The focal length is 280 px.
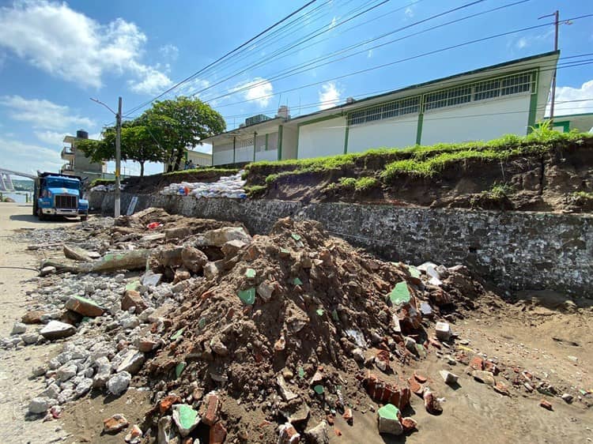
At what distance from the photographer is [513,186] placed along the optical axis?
556cm

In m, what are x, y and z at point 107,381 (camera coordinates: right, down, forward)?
(-1.88, 1.59, 2.73)

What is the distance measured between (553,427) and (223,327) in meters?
3.26

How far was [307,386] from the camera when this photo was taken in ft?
8.51

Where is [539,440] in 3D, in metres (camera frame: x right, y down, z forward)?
(2.12, 1.91, 2.41)

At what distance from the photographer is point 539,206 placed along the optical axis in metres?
5.12

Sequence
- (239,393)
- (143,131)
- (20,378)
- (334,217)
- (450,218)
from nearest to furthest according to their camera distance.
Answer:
(239,393)
(20,378)
(450,218)
(334,217)
(143,131)

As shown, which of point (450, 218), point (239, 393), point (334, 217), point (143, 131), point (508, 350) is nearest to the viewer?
point (239, 393)

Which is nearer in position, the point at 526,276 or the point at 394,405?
the point at 394,405

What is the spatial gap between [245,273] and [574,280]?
5324 millimetres

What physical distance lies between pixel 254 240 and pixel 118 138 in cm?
1698

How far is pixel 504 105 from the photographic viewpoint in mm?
9391

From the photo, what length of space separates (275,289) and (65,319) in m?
3.30

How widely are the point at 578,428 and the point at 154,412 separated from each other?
3.83 metres

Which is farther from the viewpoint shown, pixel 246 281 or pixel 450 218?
pixel 450 218

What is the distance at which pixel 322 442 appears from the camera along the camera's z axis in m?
2.16

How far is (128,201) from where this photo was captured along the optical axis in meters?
22.2

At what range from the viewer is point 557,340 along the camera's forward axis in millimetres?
3898

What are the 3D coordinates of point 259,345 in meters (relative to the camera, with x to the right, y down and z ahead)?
(-0.36, 1.22, 2.72)

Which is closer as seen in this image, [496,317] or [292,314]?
[292,314]

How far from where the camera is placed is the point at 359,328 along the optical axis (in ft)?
11.5

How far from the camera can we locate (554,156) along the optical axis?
5.49 meters

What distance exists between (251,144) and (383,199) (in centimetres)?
1553
